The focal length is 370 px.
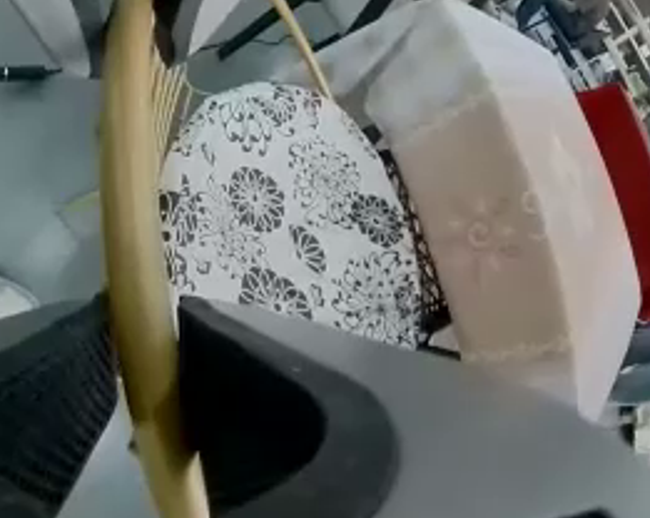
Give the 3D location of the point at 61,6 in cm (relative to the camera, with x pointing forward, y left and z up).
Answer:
(6.2, 6.2, 6.1)

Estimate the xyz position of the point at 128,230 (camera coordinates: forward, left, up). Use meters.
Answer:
(0.096, 0.052, 0.005)

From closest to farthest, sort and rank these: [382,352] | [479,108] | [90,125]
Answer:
1. [382,352]
2. [479,108]
3. [90,125]

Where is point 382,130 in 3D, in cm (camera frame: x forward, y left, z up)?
(62.4, -10.0, 19.8)

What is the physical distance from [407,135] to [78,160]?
69.3cm

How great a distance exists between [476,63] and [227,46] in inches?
30.08

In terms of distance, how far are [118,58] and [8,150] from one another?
2.715 ft

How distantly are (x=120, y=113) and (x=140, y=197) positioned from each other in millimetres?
26

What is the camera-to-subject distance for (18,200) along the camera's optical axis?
0.623 m

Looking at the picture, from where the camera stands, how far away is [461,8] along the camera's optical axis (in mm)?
526

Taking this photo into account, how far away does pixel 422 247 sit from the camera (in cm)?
62.6

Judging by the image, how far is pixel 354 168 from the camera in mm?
544

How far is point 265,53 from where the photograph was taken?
3.754 ft

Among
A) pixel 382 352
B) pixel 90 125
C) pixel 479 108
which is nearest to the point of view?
pixel 382 352

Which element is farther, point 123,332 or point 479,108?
point 479,108

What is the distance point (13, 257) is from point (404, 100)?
31.39 inches

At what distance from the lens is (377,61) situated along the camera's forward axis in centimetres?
58.1

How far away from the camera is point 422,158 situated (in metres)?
0.594

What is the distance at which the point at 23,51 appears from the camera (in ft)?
2.031

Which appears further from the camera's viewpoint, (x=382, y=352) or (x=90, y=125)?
(x=90, y=125)

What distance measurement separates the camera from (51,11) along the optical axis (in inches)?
2.43

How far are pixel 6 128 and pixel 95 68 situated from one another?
0.831 meters
